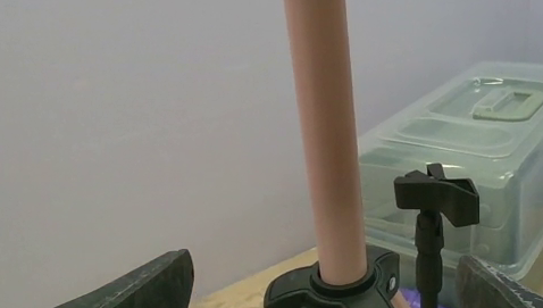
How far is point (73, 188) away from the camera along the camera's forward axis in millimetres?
565

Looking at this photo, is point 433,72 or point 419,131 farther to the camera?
point 433,72

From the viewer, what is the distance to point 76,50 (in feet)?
1.750

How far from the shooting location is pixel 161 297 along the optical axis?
12.8 centimetres

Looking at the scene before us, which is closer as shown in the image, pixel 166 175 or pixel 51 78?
pixel 51 78

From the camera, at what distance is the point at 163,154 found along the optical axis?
0.598m

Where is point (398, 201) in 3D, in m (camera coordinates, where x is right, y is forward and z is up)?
(0.109, 0.409, -0.041)

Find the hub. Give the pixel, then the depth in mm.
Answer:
(337,307), 181 mm

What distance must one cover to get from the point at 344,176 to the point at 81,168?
0.455 meters

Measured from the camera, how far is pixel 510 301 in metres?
0.094

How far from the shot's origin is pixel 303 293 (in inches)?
7.54

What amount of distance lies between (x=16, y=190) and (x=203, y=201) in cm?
19.9

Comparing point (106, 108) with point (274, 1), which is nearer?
point (106, 108)

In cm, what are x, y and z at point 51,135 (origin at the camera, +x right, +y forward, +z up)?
(-22.2, 54.3, 1.7)

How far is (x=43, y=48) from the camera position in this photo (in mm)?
521

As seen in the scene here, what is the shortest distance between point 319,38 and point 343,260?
0.272ft

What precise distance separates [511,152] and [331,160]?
34.9cm

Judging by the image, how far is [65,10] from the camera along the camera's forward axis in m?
0.521
